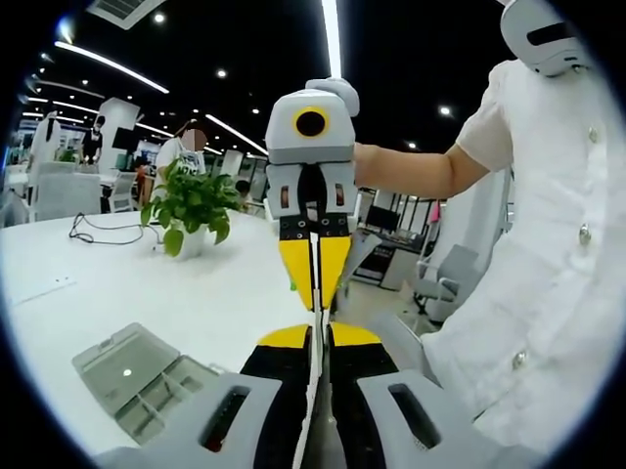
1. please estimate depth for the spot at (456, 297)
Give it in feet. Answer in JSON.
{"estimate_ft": 5.3}
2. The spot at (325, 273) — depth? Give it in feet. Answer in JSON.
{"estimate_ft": 0.4}
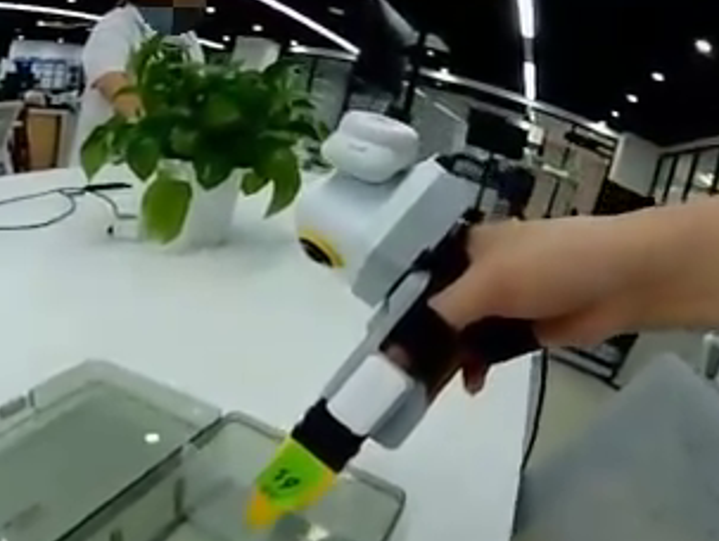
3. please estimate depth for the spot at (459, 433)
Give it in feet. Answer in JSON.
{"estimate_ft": 1.4}
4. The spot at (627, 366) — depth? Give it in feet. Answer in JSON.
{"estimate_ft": 9.1}
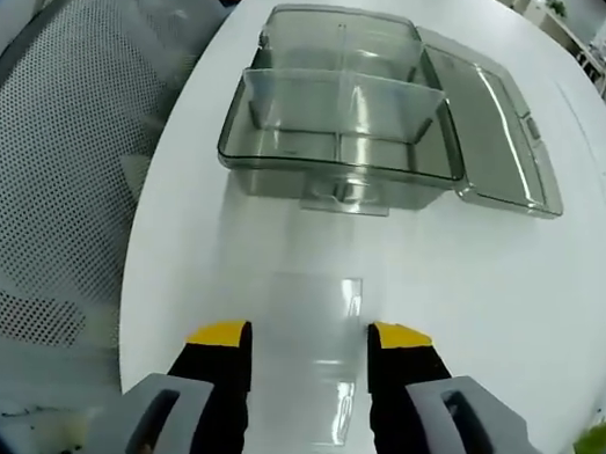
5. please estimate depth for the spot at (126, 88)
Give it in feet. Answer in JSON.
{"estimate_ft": 0.5}
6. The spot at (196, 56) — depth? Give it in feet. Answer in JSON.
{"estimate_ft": 0.7}
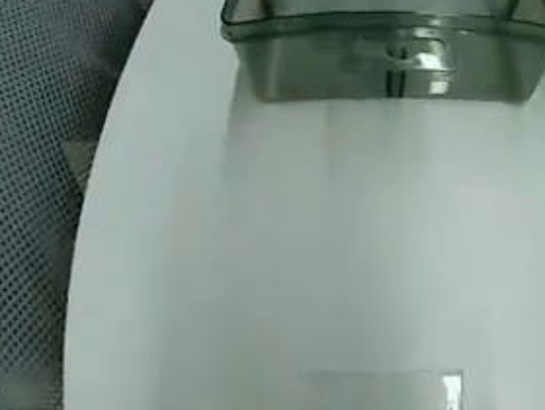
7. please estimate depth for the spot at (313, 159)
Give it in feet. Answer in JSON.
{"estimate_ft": 0.5}
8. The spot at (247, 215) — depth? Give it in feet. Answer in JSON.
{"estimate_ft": 0.5}
